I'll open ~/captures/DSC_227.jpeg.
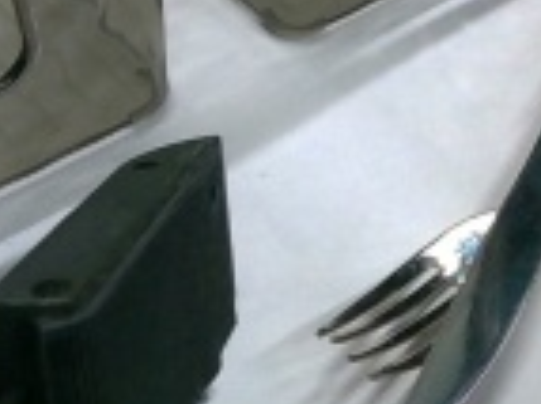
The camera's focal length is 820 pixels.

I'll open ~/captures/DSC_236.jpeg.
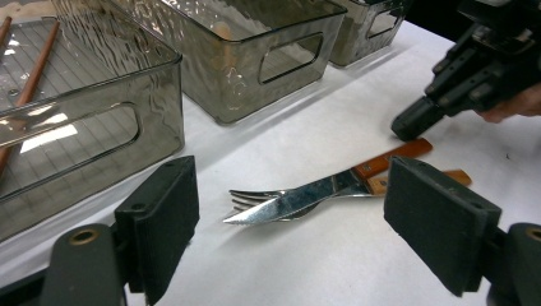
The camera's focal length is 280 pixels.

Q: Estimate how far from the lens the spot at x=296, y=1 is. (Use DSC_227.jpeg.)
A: 8.8 in
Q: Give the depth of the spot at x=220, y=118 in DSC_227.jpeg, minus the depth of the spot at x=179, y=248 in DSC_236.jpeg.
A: 5.2 in
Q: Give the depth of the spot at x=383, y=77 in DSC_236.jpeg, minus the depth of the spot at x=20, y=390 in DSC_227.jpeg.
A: 10.8 in
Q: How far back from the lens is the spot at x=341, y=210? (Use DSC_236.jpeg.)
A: 7.8 in
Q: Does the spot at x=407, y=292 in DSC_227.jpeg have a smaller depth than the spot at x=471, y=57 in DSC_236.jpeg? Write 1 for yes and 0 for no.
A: 1
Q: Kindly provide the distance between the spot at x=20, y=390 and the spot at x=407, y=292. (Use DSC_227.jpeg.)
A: 4.8 in
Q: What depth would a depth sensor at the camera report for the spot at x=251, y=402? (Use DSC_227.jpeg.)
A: 6.8 in
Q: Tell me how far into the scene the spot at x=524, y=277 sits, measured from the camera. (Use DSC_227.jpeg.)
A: 6.9 in
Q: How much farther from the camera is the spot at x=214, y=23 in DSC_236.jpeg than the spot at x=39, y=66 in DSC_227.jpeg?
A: 7.4 in
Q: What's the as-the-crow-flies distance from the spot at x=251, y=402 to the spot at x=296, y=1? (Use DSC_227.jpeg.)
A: 4.3 in
